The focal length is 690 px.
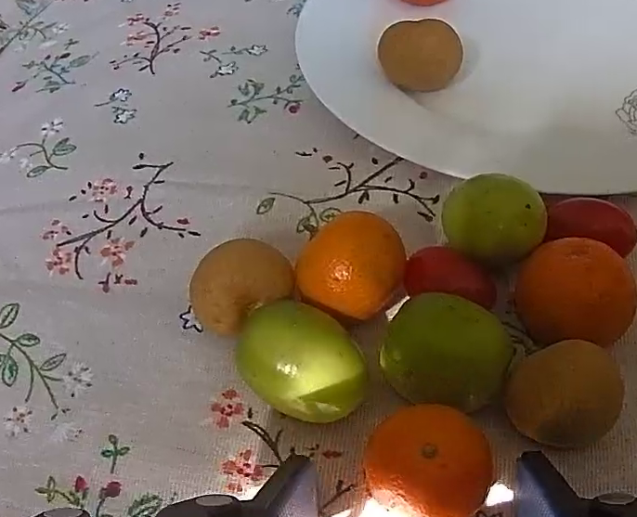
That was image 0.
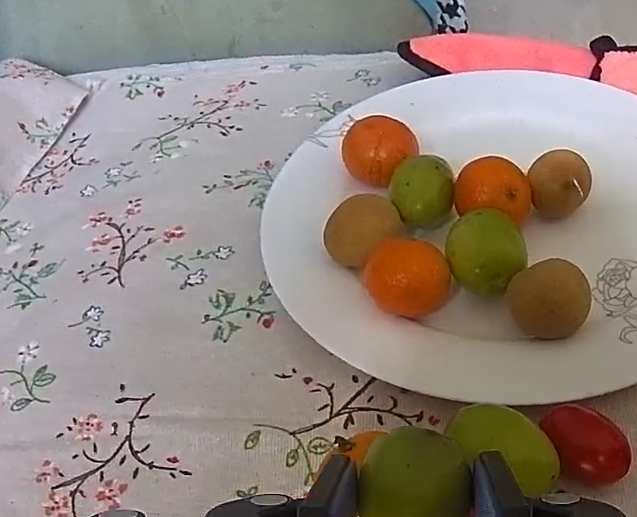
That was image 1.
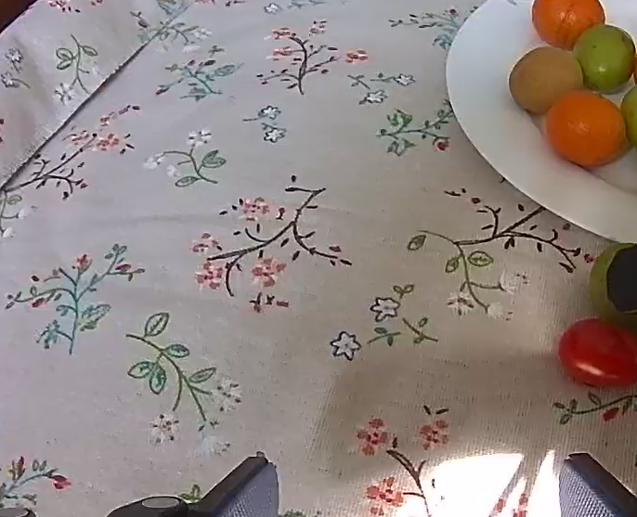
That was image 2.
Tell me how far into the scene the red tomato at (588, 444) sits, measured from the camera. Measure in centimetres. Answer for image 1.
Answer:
18.8 cm
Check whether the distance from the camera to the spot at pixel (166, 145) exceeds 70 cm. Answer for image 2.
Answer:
nope
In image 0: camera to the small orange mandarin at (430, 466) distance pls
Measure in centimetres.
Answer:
14.7 cm
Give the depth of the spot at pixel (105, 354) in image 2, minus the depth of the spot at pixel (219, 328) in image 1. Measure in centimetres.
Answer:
-3.9 cm
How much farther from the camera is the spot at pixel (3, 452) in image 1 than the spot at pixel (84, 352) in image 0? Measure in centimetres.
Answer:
3.2 cm
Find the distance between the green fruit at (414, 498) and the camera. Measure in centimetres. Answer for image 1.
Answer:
13.5 cm
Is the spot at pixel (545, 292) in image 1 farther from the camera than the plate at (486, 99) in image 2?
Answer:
nope
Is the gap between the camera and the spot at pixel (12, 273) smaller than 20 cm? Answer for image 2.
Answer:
nope
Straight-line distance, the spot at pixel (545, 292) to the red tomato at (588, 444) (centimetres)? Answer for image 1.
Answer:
5.7 cm
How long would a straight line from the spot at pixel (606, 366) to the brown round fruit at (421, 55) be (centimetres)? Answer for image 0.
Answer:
13.7 cm
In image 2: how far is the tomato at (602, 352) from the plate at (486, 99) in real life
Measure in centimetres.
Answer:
12.5 cm
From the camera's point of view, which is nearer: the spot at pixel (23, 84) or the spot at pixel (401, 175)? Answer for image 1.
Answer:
the spot at pixel (401, 175)
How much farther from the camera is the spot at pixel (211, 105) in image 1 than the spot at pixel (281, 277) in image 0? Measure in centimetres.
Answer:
22.1 cm
